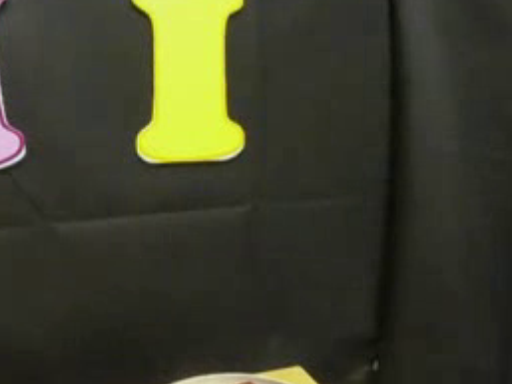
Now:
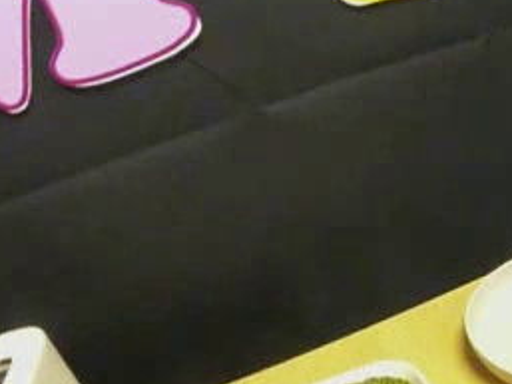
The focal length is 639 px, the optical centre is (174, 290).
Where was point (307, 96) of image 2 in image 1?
[88, 220]
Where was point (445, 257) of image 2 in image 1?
[169, 369]
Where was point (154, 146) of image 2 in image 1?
out of view
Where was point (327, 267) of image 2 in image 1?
[67, 352]
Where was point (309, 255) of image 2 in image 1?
[55, 340]
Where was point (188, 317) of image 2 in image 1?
out of view
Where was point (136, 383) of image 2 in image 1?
out of view
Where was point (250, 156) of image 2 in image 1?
[30, 255]
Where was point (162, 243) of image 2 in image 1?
out of view
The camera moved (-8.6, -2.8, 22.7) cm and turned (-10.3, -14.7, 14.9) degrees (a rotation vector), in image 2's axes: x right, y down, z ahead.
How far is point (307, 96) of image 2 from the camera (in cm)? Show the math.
Match in image 1: (88, 220)
Lens distortion: too large to triangulate
Depth by eye ≈ 66.1 cm
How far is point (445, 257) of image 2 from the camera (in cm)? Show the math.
Match in image 1: (169, 369)
Lens distortion: too large to triangulate
Depth by eye ≈ 76.7 cm
